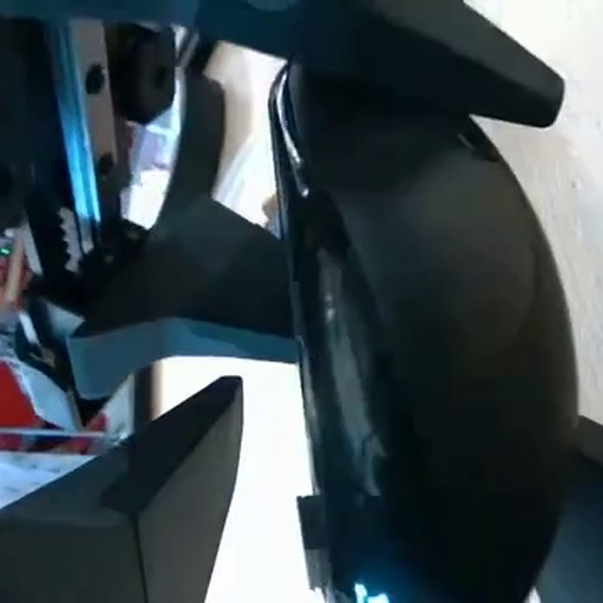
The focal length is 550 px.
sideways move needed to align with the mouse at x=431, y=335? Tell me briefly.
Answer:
It's 0.2 cm right.
